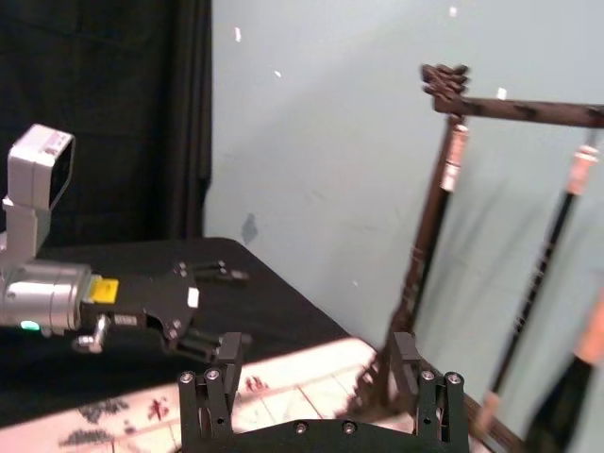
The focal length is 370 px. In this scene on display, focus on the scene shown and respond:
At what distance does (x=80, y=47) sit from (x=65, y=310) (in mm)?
686

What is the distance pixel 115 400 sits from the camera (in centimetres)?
38.0

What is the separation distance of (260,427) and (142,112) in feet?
2.497

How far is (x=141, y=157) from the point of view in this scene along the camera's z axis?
902 millimetres

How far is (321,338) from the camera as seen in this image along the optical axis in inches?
21.25

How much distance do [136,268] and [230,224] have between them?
0.301 m

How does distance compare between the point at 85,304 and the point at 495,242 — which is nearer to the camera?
the point at 85,304

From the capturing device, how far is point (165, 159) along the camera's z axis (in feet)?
3.092

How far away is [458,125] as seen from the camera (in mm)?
294

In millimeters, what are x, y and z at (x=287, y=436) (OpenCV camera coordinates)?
(-3, 57, 101)

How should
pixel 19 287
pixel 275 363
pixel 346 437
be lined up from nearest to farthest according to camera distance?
1. pixel 346 437
2. pixel 19 287
3. pixel 275 363

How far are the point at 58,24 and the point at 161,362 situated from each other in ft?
2.295

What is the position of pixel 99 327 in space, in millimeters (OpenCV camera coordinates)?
(-164, 83, 302)

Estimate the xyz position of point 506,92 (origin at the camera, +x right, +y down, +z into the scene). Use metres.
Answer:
(0.210, -0.136, 0.374)

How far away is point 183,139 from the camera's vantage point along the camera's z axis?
91.1 centimetres

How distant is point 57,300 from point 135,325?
2.51 inches

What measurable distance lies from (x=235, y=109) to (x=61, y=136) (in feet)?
2.218

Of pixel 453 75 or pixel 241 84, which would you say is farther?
pixel 241 84

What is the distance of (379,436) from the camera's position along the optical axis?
0.101m

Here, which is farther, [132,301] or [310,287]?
[310,287]

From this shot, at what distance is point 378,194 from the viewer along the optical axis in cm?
52.7

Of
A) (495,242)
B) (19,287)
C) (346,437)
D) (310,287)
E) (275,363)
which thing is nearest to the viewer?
(346,437)

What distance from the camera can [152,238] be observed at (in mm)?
990
